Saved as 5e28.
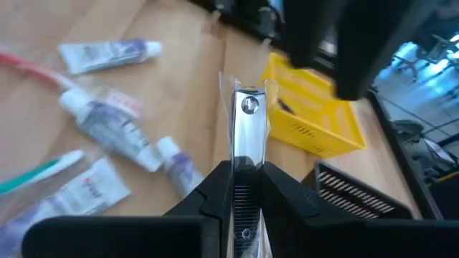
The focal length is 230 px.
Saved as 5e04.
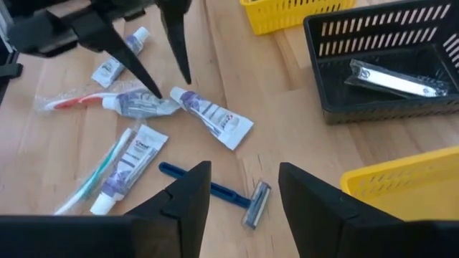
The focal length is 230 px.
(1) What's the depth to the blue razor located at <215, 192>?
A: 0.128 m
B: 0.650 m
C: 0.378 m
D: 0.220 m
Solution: D: 0.220 m
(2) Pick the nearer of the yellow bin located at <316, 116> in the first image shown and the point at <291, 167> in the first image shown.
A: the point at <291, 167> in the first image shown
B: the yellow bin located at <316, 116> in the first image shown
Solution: A: the point at <291, 167> in the first image shown
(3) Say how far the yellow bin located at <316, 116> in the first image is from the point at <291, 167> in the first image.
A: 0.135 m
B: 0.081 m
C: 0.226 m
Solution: A: 0.135 m
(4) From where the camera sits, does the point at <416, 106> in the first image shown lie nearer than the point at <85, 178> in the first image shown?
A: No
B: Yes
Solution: A: No
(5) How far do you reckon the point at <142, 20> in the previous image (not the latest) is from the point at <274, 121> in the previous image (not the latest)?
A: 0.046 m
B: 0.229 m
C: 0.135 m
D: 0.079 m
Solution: B: 0.229 m
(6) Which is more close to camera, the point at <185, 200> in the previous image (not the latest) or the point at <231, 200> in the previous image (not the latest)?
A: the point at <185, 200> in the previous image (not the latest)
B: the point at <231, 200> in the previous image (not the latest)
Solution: A: the point at <185, 200> in the previous image (not the latest)
